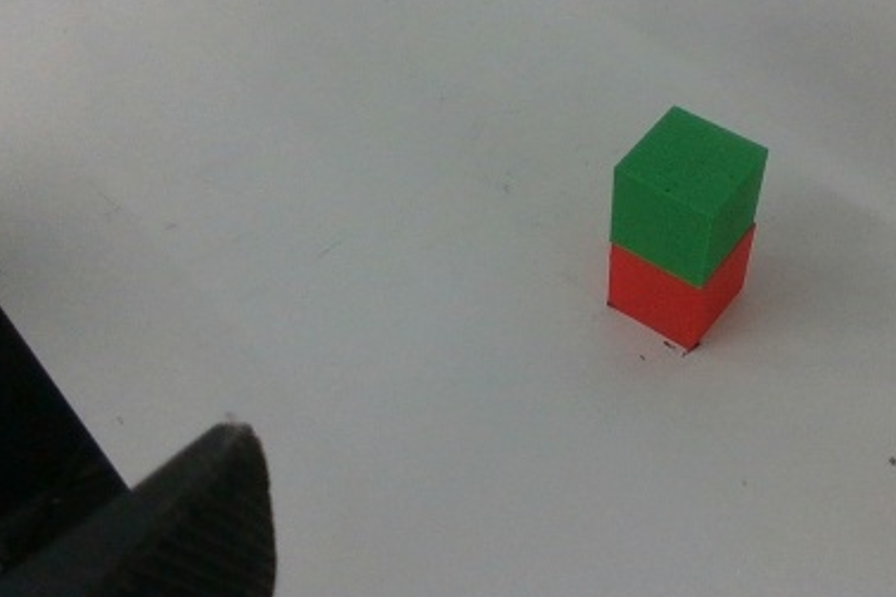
Q: Please report the left/right offset of the green cube at (690, 171) from the gripper. Answer in a sentence.
A: Measured left/right from the fingertips, the green cube at (690, 171) sits 2.3 in right.
Q: would 8.8 in of forward travel leave the gripper short of the green cube at (690, 171)
A: yes
